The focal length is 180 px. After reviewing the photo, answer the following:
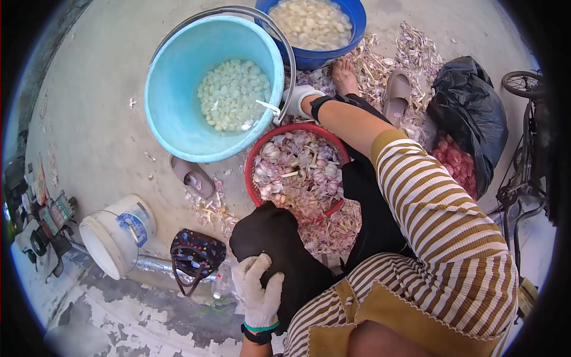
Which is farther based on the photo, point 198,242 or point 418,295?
point 198,242

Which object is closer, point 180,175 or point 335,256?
point 180,175

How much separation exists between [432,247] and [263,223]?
27.5 centimetres

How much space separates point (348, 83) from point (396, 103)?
20.8cm

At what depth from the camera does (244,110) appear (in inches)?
21.33

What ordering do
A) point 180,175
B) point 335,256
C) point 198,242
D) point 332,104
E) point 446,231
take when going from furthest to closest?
point 335,256 → point 198,242 → point 180,175 → point 332,104 → point 446,231

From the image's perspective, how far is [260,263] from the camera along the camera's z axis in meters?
0.28

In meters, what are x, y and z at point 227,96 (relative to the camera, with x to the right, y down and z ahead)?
(-0.171, -0.271, 0.524)

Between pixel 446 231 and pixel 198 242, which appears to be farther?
pixel 198 242

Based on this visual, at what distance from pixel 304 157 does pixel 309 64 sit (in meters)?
0.30

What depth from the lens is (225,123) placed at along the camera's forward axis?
556mm

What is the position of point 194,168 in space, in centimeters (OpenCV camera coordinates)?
(-33.1, -4.8, 63.8)

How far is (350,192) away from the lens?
41.2cm

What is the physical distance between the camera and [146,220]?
0.68 m

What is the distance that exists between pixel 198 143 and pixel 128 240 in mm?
549

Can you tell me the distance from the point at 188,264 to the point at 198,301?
34.0cm

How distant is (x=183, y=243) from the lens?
26.38 inches

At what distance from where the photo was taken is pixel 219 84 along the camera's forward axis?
0.50 m

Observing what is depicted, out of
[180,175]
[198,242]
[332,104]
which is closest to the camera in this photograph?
[332,104]

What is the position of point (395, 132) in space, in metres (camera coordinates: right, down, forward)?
(0.152, -0.065, 0.205)

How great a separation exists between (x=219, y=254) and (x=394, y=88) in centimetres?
93.8

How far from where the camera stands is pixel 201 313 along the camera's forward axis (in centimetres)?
71.2

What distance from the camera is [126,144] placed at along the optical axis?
63.5cm
